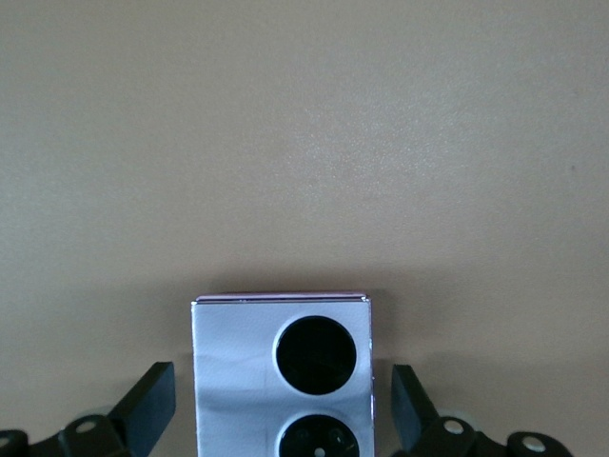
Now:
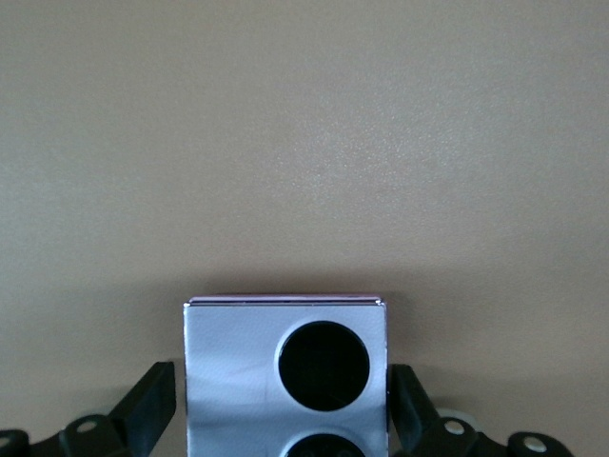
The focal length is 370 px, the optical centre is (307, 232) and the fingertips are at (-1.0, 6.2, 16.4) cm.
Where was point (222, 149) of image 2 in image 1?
[223, 163]
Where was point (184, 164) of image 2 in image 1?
[188, 176]
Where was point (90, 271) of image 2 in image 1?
[106, 274]
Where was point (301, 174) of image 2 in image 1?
[294, 185]
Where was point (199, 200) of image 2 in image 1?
[203, 209]
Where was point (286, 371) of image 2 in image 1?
[283, 360]
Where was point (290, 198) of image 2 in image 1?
[285, 206]
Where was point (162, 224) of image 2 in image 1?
[170, 230]
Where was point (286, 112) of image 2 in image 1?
[280, 129]
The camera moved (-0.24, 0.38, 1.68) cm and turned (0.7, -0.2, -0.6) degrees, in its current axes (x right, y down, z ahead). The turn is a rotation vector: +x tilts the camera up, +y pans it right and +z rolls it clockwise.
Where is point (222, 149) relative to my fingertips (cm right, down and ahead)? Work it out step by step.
In image 1: (223, 163)
Lens distortion: small
With the camera's turn undone = (223, 163) rotated by (-0.7, 0.2, 0.6) degrees = (225, 167)
Disparity in y = 167 - 149 = 18 px
Pixels from centre = 167 - 232 = -65 px
Depth = (focal length × move down - pixels from centre × move ahead) / disparity = (370 × 0.38 - (-65) × 1.68) / 18 = (140.6 - (-109.2)) / 18 = 249.8 / 18 = 13.9 cm
Right of the camera = (x - centre x) × depth / focal length = (222 - 307) × 13.9 / 370 = -3.2 cm
Down from the camera = (y - centre y) × depth / focal length = (149 - 232) × 13.9 / 370 = -3.1 cm
From the fingertips = (right, down, depth) - fingertips = (-3.2, -3.1, 13.9) - (-1.0, 6.2, 16.4) = (-2.2, -9.3, -2.5) cm
Would the fingertips close on that exact spot? no
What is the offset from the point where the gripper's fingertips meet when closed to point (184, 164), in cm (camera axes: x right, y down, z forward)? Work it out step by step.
In image 1: (188, 176)
Lens distortion: small
With the camera's turn undone = (188, 176) rotated by (-0.7, 0.2, 0.6) degrees = (190, 179)
Disparity in y = 179 - 164 = 15 px
Pixels from centre = 179 - 232 = -53 px
Depth = (focal length × move down - pixels from centre × move ahead) / disparity = (370 × 0.38 - (-53) × 1.68) / 15 = (140.6 - (-89.04)) / 15 = 229.64 / 15 = 15.3 cm
Right of the camera = (x - centre x) × depth / focal length = (184 - 307) × 15.3 / 370 = -5.1 cm
Down from the camera = (y - centre y) × depth / focal length = (164 - 232) × 15.3 / 370 = -2.8 cm
From the fingertips = (right, down, depth) - fingertips = (-5.1, -2.8, 15.3) - (-1.0, 6.2, 16.4) = (-4.1, -9.0, -1.1) cm
Would the fingertips close on that exact spot? no
